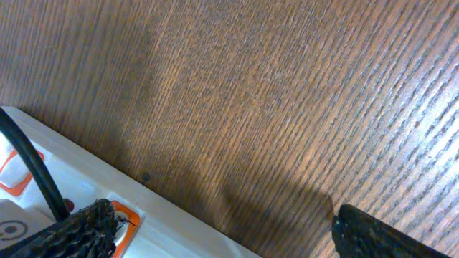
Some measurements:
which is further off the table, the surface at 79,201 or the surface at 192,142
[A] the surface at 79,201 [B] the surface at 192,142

A

